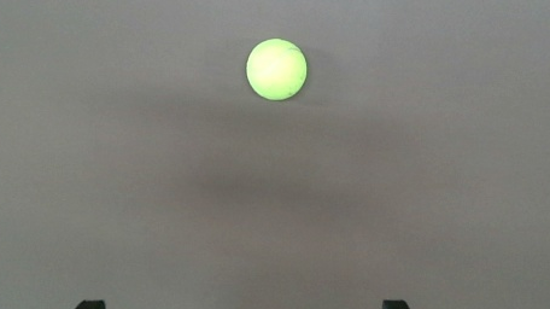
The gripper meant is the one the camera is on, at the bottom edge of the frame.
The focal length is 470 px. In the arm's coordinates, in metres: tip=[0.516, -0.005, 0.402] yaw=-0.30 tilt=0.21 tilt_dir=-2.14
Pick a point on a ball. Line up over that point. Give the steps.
Ball: pixel (278, 69)
Where the gripper would land: (283, 93)
Offset right in the image ≈ -0.005 m
Offset up in the image ≈ 0.028 m
Image right, in the arm's axes = (cos(yaw), sin(yaw)) = (cos(-0.30), sin(-0.30)) = (0.955, -0.296)
Image up, in the arm's axes = (-sin(yaw), cos(yaw)) = (0.296, 0.955)
Move = offset right * image right + offset up * image up = -0.005 * (0.955, -0.296) + 0.028 * (0.296, 0.955) = (0.004, 0.028) m
Goal = tip + move = (0.516, -0.005) + (0.004, 0.028) = (0.520, 0.023) m
Distance to move = sqrt(0.004^2 + 0.028^2) = 0.028 m
Lined up already (within 0.02 m)? 0.028 >= 0.02, so no
